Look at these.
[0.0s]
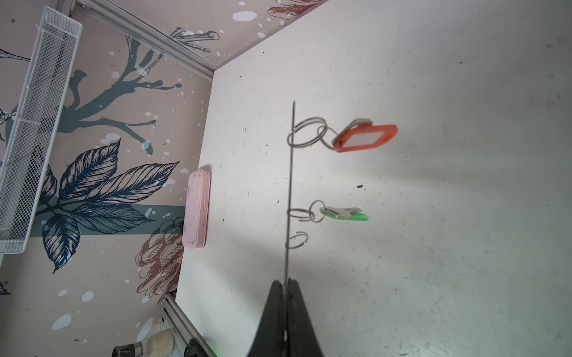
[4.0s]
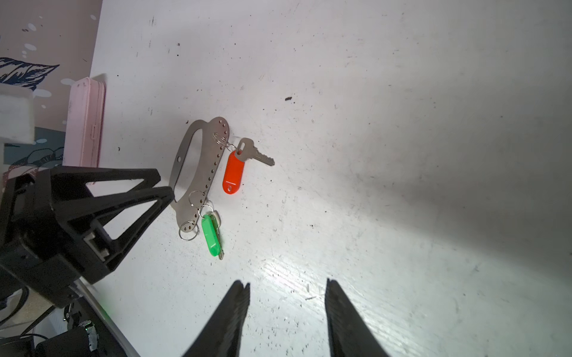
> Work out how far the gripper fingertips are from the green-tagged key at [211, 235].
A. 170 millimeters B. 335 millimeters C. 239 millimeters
A. 170 millimeters
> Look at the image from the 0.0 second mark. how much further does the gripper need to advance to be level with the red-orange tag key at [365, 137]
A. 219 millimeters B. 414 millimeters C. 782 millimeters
A. 219 millimeters
